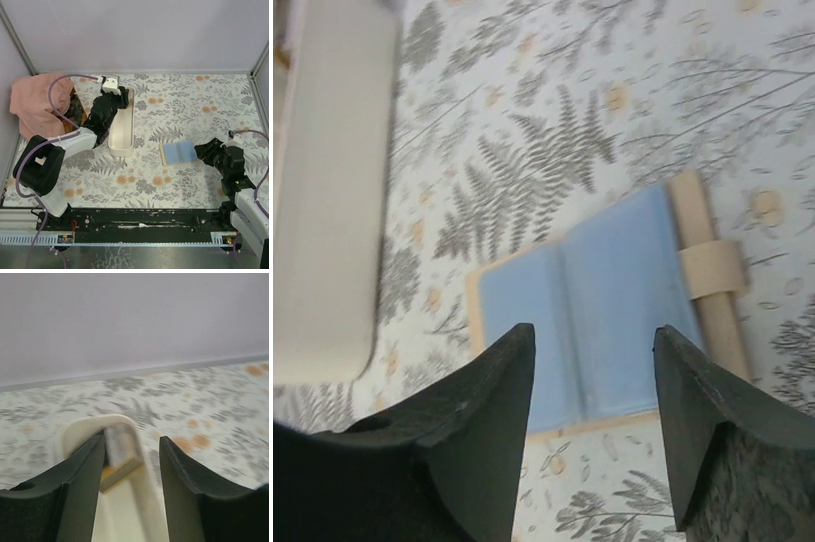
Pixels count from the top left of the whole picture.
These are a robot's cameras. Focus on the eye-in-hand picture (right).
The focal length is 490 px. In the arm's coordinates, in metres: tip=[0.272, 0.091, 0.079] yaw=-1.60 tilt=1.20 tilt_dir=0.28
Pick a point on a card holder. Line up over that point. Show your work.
Card holder: at (598, 298)
Where the gripper would land: (706, 350)
Error right in the picture ≈ -0.048 m
Error up in the picture ≈ 0.026 m
Picture right, in the arm's axes = (cos(yaw), sin(yaw)) = (cos(-1.60), sin(-1.60)) = (-0.029, -1.000)
Picture up, in the arm's axes = (-sin(yaw), cos(yaw)) = (1.000, -0.029)
Move = error right × picture right + error up × picture up = -0.048 × (-0.029, -1.000) + 0.026 × (1.000, -0.029) = (0.027, 0.047) m
New position = tip + move = (0.272, 0.091) + (0.027, 0.047) = (0.299, 0.138) m
Distance to move = √(0.027² + 0.047²) = 0.054 m
Already lined up (within 0.02 m)? 0.054 ≥ 0.02, so no
